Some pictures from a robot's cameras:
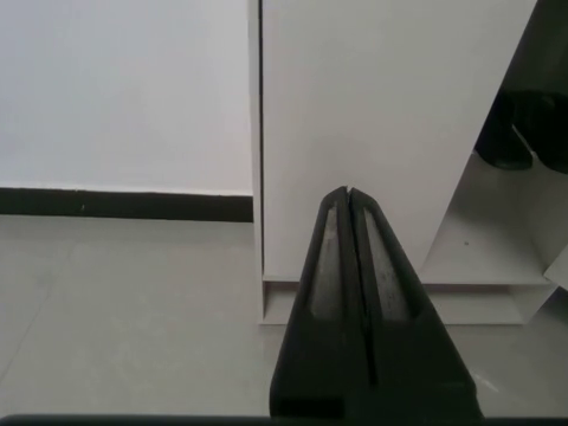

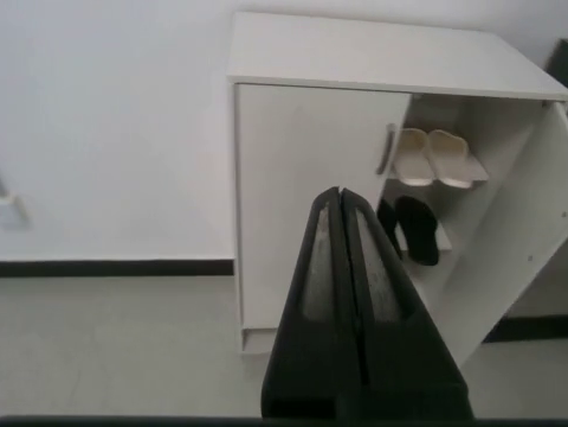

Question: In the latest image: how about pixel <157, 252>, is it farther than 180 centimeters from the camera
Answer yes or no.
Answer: no

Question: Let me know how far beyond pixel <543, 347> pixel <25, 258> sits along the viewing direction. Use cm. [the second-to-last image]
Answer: 10.4

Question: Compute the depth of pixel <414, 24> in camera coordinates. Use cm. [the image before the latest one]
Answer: 32.4

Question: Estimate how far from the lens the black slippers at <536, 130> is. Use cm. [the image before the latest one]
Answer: 51.9

